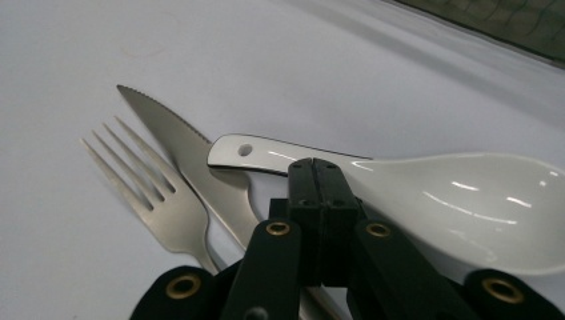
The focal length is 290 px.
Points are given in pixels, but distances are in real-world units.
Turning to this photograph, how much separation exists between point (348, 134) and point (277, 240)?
76 millimetres

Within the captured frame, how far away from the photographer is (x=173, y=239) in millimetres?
118

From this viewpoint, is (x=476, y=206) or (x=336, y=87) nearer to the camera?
(x=476, y=206)

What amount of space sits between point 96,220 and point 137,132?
4.6 cm

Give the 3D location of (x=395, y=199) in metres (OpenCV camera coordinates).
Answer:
(0.036, 0.013, 0.093)

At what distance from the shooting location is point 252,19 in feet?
0.566

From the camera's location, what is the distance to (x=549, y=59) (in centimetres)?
13.2

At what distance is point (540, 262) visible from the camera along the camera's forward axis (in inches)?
3.14

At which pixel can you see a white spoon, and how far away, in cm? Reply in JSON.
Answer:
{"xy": [427, 186], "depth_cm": 9.2}

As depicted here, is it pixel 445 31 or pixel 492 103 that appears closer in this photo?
pixel 492 103

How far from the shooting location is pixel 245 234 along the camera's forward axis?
11.4cm

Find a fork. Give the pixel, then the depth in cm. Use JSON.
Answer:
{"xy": [143, 191], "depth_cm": 13.1}

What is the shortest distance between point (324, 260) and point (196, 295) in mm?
35

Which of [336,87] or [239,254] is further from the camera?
[336,87]

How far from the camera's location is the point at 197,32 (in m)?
0.175

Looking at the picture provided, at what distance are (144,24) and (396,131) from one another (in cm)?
16.8

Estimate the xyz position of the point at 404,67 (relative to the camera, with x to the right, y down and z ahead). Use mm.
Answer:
(60, -45, 141)

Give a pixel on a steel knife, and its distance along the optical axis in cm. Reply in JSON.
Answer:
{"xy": [180, 143], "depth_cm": 13.9}

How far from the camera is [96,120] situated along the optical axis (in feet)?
0.508

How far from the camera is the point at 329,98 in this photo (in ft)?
0.457
